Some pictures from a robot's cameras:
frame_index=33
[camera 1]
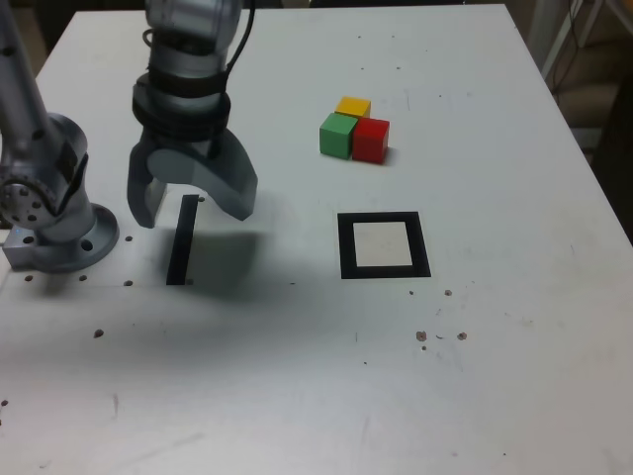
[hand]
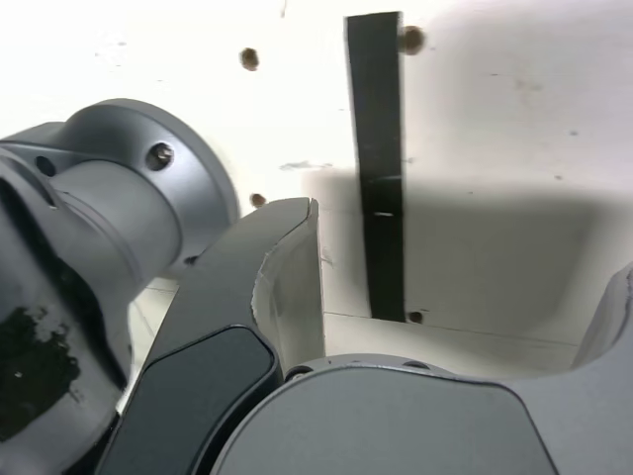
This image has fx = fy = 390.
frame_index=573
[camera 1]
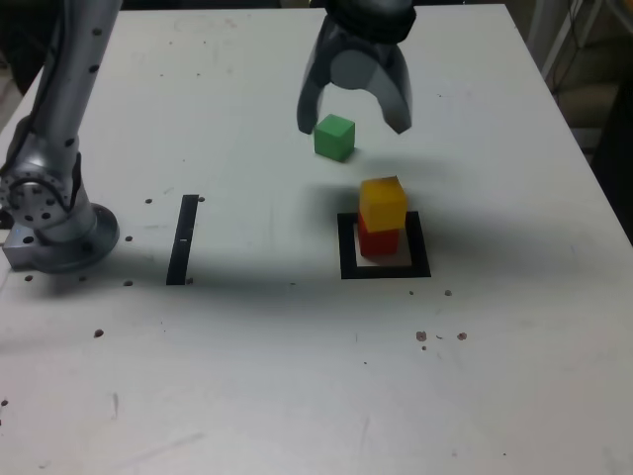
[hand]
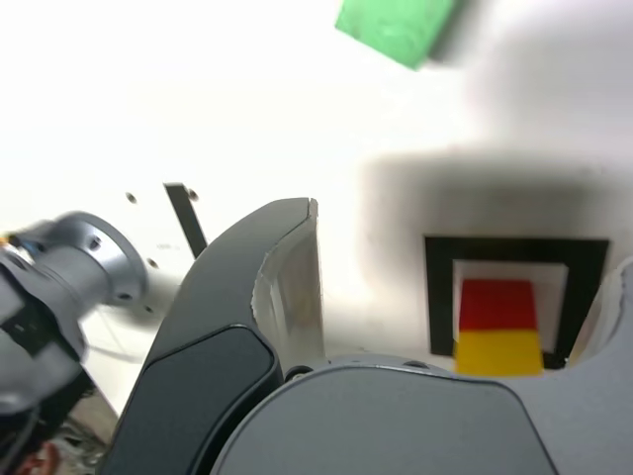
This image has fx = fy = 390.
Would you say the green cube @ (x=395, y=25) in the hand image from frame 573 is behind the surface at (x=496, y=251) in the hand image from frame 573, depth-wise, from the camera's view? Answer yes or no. No
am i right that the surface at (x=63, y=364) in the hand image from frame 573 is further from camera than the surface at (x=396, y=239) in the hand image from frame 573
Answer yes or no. Yes
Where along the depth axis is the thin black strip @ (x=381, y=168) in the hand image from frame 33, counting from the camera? 166 millimeters
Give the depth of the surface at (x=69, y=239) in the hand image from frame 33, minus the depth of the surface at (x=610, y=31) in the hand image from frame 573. -24 millimeters
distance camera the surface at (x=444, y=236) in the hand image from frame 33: 175 millimeters
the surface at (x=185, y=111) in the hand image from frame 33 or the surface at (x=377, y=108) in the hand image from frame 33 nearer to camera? The surface at (x=377, y=108) in the hand image from frame 33
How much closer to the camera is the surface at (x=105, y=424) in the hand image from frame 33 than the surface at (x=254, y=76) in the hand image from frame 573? 68 millimeters
